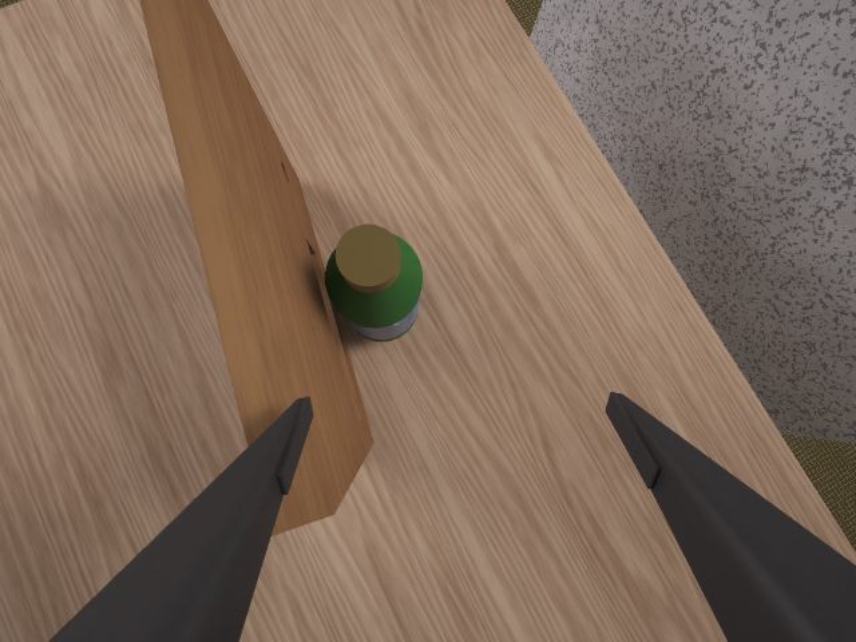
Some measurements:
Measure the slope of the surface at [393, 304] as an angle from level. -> ~60°.
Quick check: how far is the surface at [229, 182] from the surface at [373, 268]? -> ~68 millimeters.
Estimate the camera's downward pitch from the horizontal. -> ~80°.
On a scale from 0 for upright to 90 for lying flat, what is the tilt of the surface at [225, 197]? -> ~90°.
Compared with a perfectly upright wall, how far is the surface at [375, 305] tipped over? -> ~30°.
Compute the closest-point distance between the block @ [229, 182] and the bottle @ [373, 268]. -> ~7 millimeters.
